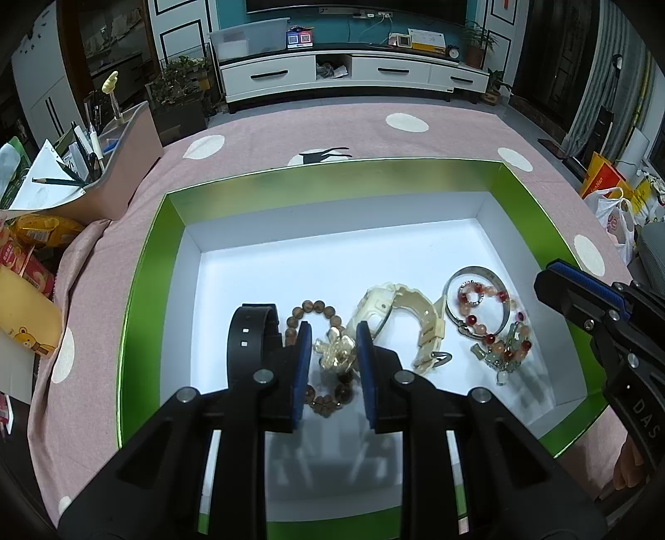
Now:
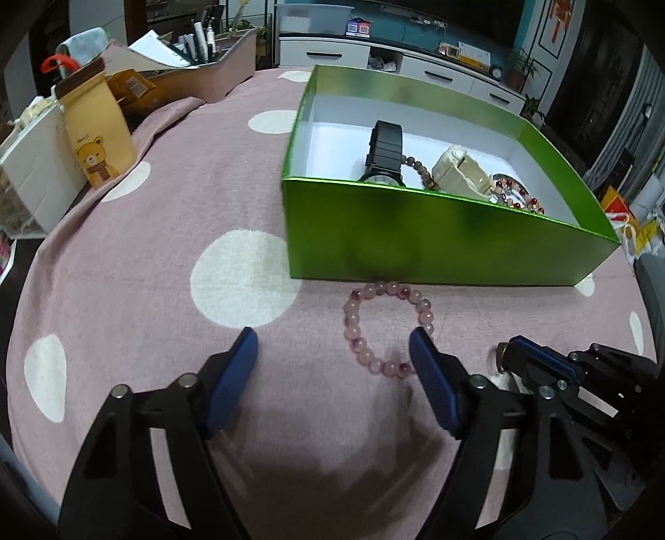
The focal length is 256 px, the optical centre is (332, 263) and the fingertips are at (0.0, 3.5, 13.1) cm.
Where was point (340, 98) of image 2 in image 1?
[220, 221]
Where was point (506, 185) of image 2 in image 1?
[474, 294]
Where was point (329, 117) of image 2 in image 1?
[215, 244]
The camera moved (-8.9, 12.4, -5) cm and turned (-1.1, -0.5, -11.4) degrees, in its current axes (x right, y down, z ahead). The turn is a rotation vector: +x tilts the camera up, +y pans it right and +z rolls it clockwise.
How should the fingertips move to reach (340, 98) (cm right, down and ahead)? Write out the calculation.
Same point in image 1: (220, 221)
Lens distortion: too large to triangulate
Estimated depth ≈ 23.1 cm
Right of the camera ≈ 0.8 cm
Down from the camera ≈ -17.5 cm
Offset = (right, down, depth) - fingertips = (0.8, -17.5, 23.1) - (0.0, 3.5, 13.1) = (0.8, -21.0, 10.0) cm
Would closing now pinch that exact spot? no
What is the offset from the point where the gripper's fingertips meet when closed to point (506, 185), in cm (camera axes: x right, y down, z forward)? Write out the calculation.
Same point in image 1: (474, 294)
Lens distortion: too large to triangulate
Estimated depth ≈ 22.6 cm
Right of the camera ≈ 19.2 cm
Down from the camera ≈ -8.6 cm
Offset = (right, down, depth) - fingertips = (19.2, -8.6, 22.6) - (0.0, 3.5, 13.1) = (19.2, -12.1, 9.5) cm
Would closing now pinch that exact spot? no
